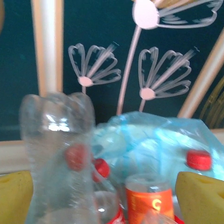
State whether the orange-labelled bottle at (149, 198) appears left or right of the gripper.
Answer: right
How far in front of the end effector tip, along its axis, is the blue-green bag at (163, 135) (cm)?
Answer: approximately 15.0 centimetres
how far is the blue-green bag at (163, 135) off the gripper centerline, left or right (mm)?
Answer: right 84 millimetres
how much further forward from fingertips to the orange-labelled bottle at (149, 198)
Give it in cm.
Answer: approximately 7.7 centimetres
